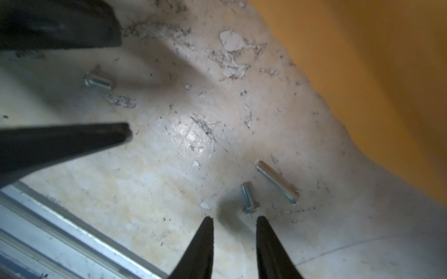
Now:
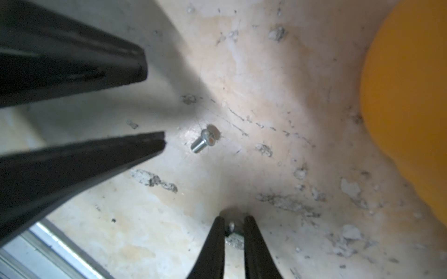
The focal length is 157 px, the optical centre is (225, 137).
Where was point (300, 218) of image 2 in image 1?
[172, 43]
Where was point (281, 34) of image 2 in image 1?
out of view
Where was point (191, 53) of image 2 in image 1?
out of view
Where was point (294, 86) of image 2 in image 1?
out of view
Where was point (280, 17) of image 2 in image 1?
out of view
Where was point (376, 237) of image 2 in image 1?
[261, 38]
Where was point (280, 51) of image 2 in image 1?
out of view
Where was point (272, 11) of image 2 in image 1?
out of view
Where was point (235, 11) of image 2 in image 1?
out of view
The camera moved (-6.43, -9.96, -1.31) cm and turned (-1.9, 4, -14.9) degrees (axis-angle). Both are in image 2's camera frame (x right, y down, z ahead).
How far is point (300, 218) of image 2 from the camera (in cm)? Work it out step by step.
Match in image 1: (172, 43)
Lens distortion: small, but non-square pixels can throw off triangulation
Depth by eye ≈ 9.2 cm
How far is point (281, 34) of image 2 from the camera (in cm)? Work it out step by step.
Match in image 1: out of view, so can't triangulate
Depth by eye ≈ 7.0 cm
